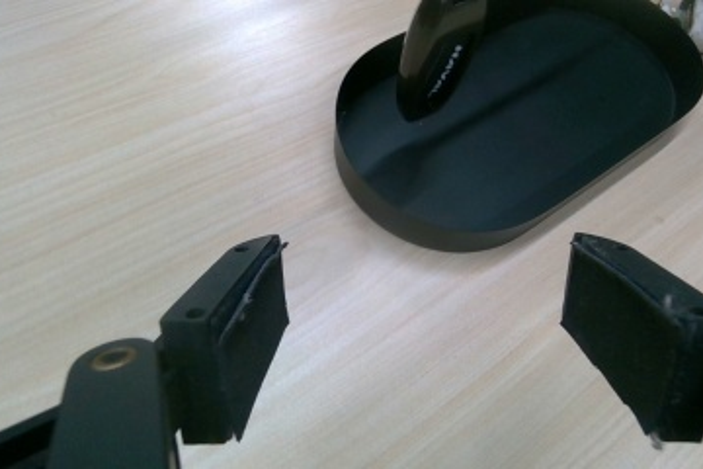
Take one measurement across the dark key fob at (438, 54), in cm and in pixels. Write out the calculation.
True size ≈ 3.4 cm
Endpoints: (404, 37), (463, 67)
Apparent size = √((463 − 404)² + (67 − 37)²) = 66 px
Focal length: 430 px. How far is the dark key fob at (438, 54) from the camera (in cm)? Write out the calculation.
Distance from the camera = focal length × true size / apparent size = 430 × 3.4 / 66 = 22.2 cm
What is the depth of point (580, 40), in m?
0.35
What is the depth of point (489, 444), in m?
0.21
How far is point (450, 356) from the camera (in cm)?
22.5
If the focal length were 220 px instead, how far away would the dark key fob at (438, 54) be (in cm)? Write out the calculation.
Distance from the camera = focal length × true size / apparent size = 220 × 3.4 / 66 = 11.3 cm
